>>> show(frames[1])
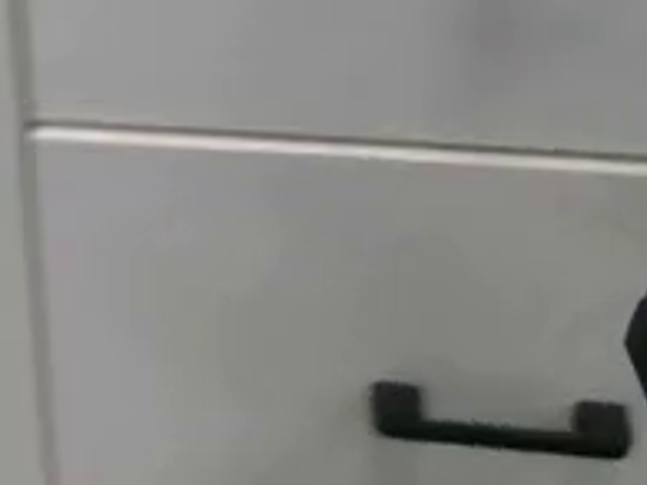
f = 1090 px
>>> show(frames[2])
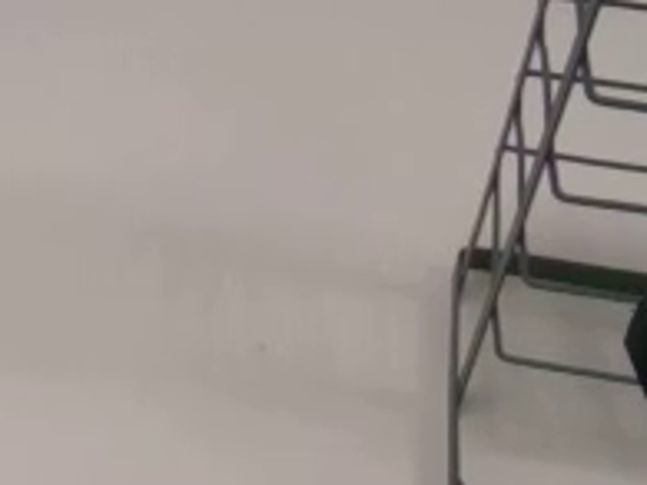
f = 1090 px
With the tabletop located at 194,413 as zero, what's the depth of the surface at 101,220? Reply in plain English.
It's 8.9 centimeters deeper.
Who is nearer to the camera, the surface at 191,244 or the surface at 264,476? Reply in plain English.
The surface at 264,476, it seems.
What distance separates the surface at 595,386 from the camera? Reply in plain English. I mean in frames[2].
I'd estimate 42.4 centimeters.
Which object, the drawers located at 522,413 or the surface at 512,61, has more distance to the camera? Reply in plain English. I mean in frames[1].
That would be the drawers located at 522,413.
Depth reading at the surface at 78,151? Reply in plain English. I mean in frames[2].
51.3 centimeters.
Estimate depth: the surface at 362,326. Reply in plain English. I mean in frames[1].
Estimated at 41.2 centimeters.
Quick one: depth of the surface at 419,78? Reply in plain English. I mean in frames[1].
Estimated at 36.6 centimeters.
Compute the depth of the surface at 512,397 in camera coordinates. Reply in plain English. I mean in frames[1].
I'd estimate 43.3 centimeters.
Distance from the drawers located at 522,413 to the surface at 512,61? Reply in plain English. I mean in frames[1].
14.3 centimeters
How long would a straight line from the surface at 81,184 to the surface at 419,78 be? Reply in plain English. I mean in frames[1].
About 11.6 centimeters.
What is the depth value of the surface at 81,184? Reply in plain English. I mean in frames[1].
Estimated at 37.4 centimeters.
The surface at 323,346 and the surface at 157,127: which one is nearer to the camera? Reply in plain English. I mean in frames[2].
Looks like the surface at 323,346.
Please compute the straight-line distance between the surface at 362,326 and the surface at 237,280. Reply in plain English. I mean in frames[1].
It's about 5.1 centimeters.
